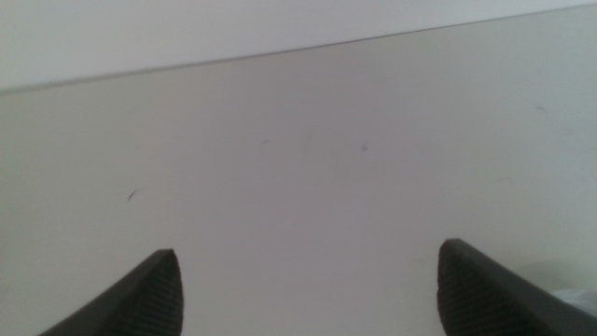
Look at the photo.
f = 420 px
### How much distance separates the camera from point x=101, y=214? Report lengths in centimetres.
Maybe 43.9cm.

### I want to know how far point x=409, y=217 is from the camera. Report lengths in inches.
Around 17.9in.

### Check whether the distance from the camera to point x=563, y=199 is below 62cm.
Yes.

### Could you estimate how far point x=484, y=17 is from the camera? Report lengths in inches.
Somewhere near 21.7in.

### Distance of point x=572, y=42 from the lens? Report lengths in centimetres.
Its depth is about 56.6cm.

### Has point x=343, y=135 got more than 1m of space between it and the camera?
No.

